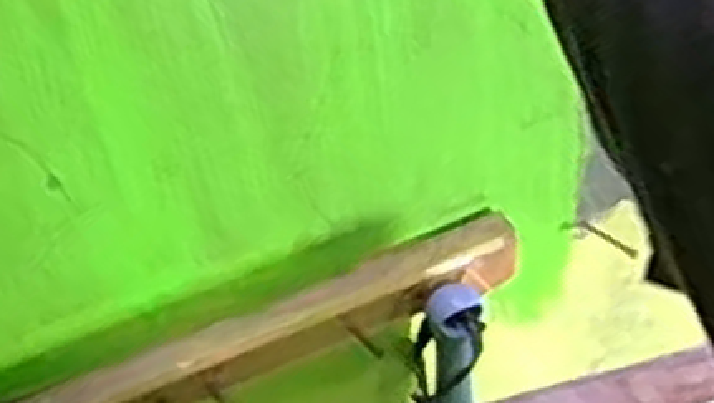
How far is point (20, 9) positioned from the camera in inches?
22.98

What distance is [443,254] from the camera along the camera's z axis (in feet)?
2.590

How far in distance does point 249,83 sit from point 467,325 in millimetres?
210

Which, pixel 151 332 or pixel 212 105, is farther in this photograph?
pixel 151 332

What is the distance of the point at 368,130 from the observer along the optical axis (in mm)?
730

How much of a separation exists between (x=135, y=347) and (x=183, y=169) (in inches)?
4.46

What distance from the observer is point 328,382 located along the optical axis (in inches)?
32.98

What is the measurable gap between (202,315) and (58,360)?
0.085 meters

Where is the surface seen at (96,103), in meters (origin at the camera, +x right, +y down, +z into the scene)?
(-0.126, -0.047, 0.628)

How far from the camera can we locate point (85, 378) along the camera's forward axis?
28.01 inches

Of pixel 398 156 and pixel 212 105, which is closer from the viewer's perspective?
pixel 212 105

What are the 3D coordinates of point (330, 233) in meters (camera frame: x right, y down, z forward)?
(-0.016, 0.018, 0.760)

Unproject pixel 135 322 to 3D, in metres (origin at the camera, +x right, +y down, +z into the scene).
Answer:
(-0.124, 0.067, 0.723)

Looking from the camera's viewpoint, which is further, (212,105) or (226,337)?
(226,337)

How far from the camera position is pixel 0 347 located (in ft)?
2.238

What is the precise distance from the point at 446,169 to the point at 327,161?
0.290 feet

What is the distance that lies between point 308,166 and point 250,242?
0.054 m

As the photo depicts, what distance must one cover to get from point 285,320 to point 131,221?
12.3 cm

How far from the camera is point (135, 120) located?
25.40 inches

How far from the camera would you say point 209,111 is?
66.4cm

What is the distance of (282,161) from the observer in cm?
71.2
